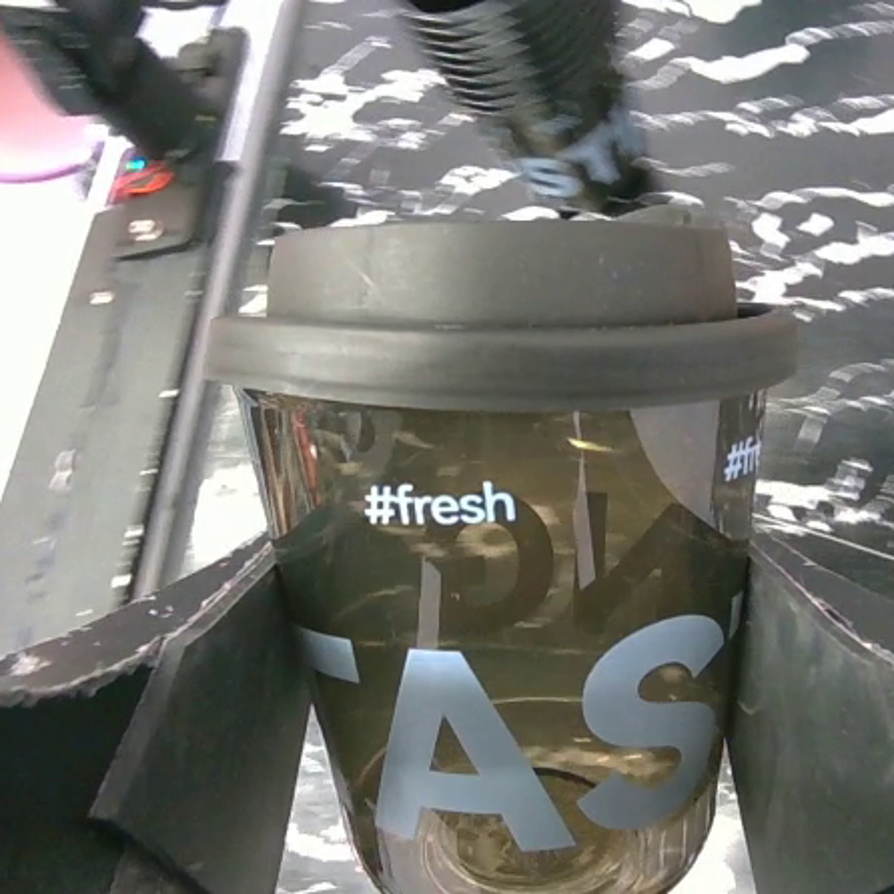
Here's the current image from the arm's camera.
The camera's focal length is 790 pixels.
[INFO] the round black coffee lid located at (x=588, y=313) distance from fingertips: 2.7 inches
[INFO] the cup located at (x=504, y=417) depth value: 3.5 inches
